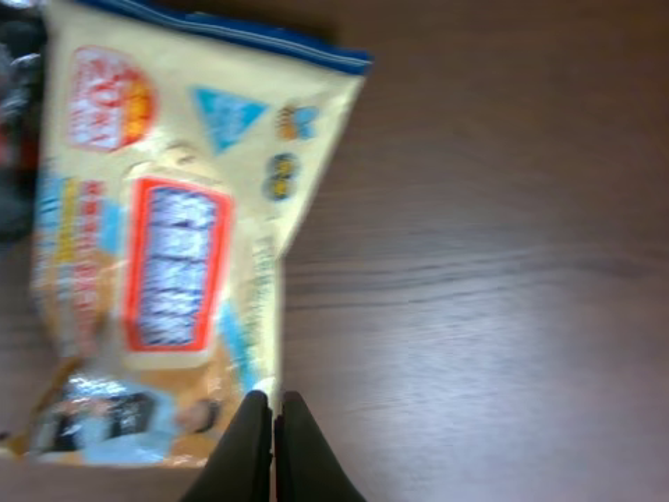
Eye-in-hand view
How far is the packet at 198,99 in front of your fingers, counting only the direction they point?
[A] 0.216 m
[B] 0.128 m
[B] 0.128 m

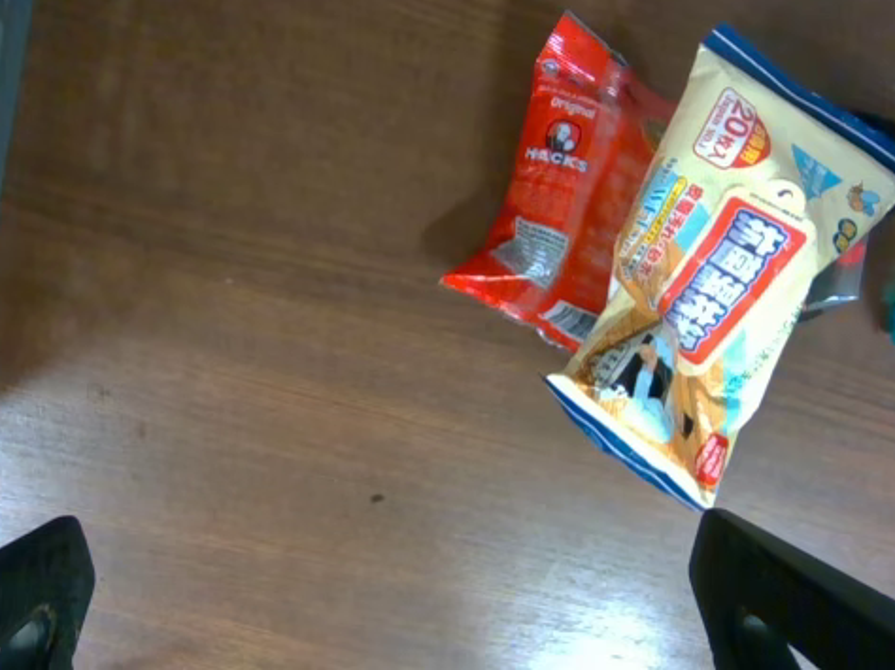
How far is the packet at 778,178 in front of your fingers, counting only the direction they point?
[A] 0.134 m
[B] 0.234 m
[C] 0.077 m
[B] 0.234 m

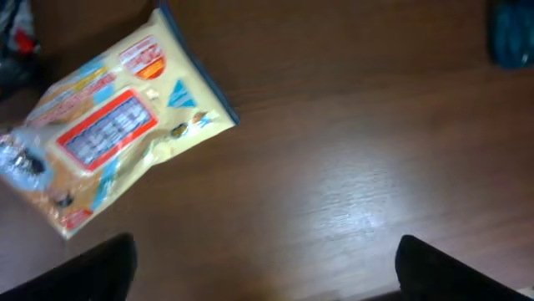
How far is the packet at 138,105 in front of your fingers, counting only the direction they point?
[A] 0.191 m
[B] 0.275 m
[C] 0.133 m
[A] 0.191 m

